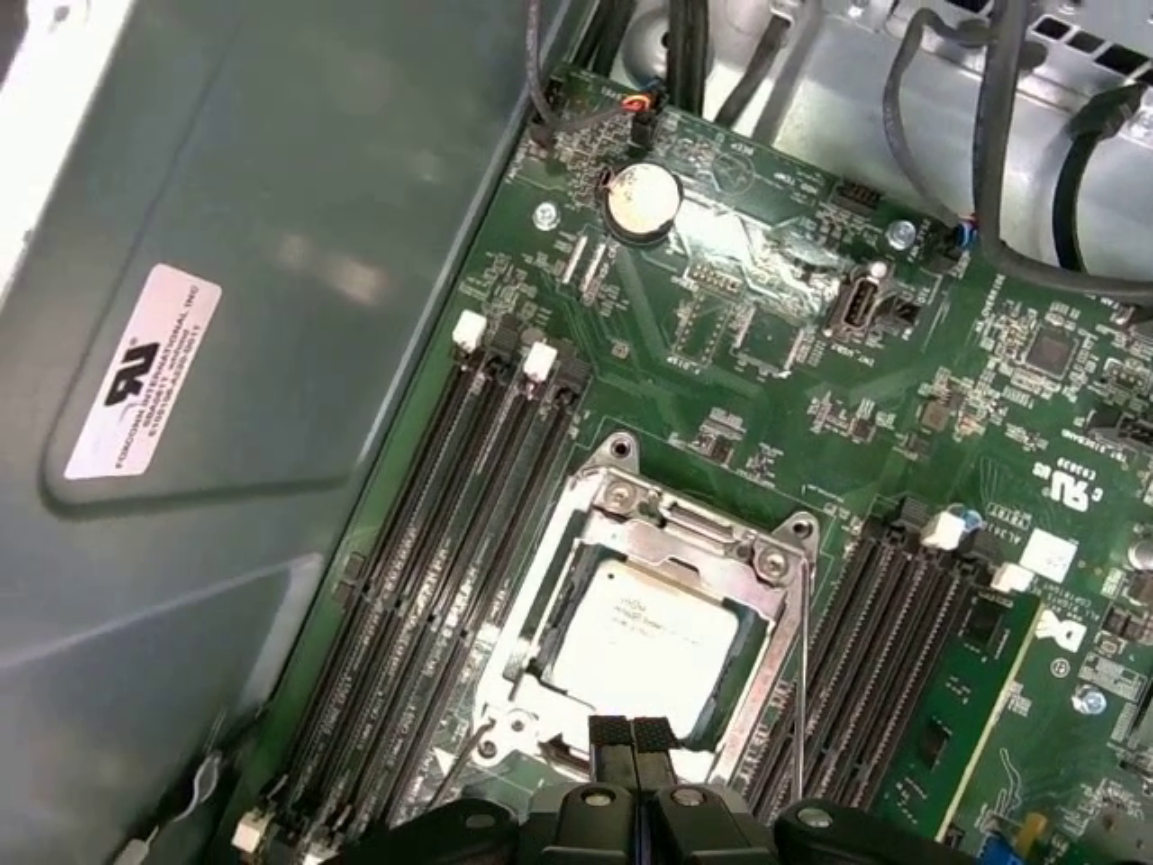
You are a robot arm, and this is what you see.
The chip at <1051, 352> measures 1.2 centimetres across.
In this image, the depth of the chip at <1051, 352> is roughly 19.9 centimetres.
